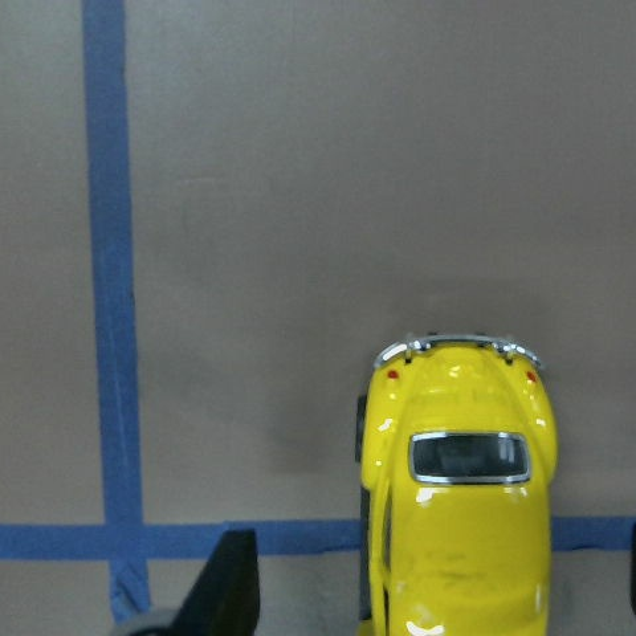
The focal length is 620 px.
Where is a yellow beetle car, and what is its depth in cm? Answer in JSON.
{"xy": [455, 420], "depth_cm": 13.9}
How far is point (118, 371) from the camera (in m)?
0.160
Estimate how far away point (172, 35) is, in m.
0.150
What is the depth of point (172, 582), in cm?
16.8
